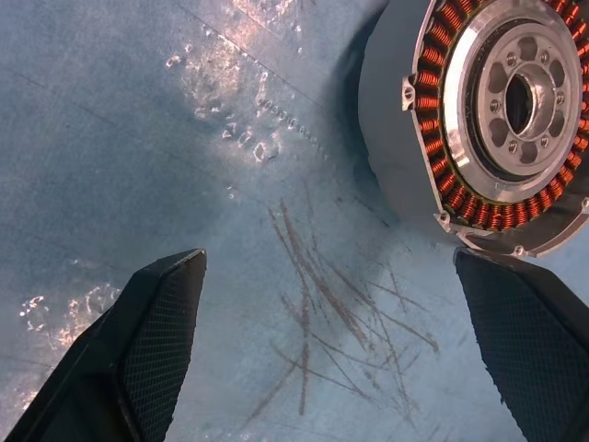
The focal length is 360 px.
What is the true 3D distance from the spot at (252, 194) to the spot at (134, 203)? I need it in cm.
roughly 3.5 centimeters
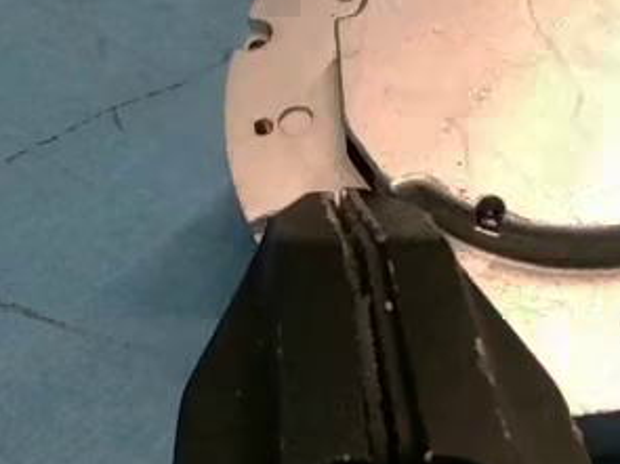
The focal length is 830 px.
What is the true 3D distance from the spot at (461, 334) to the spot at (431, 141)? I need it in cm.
roughly 4.1 centimeters
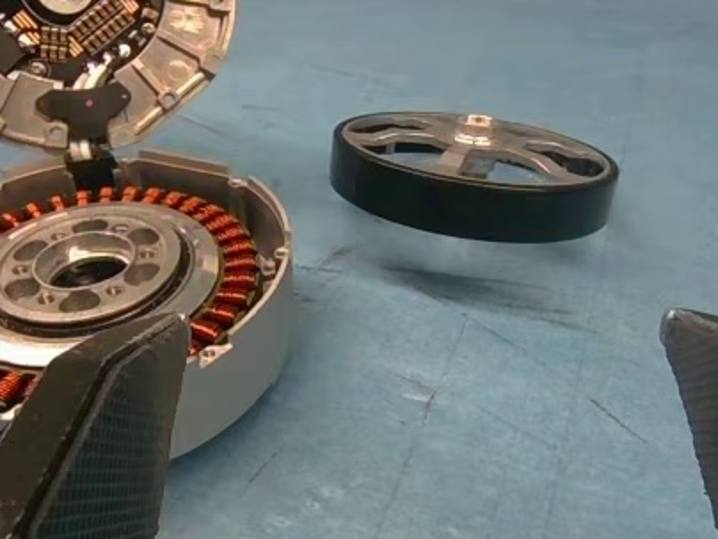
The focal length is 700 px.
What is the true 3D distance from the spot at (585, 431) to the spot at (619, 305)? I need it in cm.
roughly 5.1 centimeters
